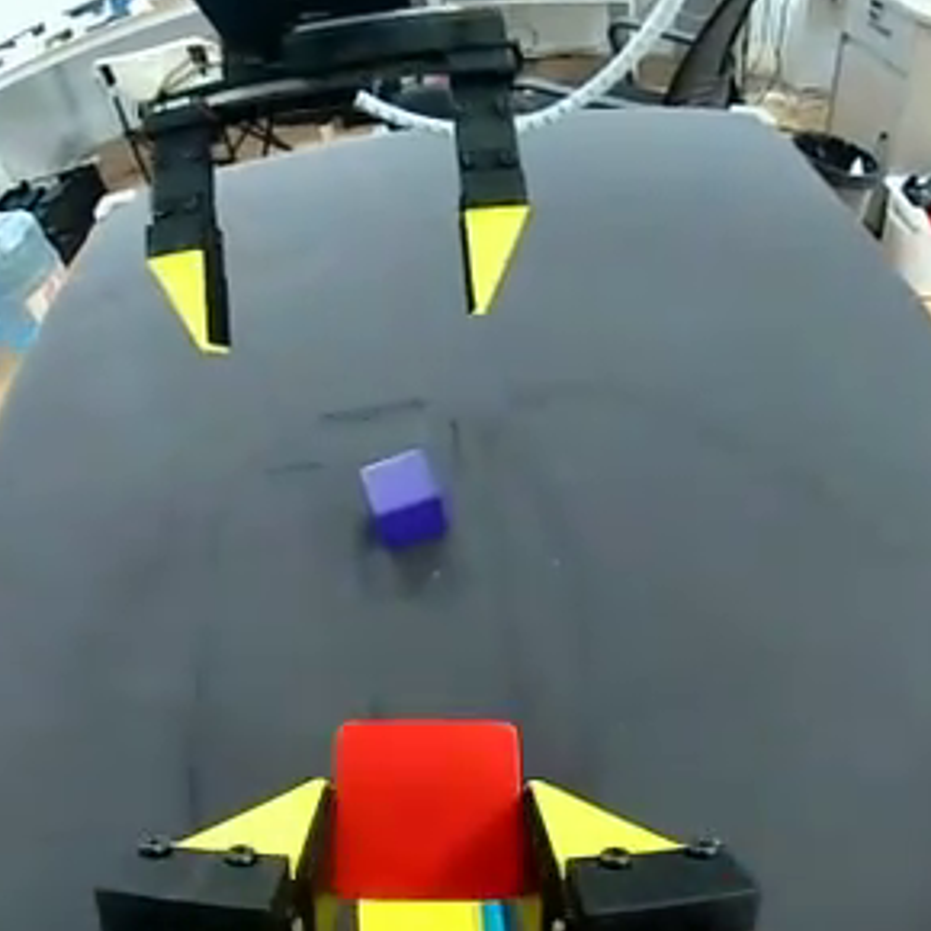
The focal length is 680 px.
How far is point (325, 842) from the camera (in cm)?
9.6
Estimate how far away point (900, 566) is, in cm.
27.6
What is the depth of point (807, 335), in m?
0.36
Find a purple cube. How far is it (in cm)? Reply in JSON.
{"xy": [406, 502], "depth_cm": 30.2}
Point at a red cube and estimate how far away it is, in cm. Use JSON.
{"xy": [428, 794], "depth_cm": 10.5}
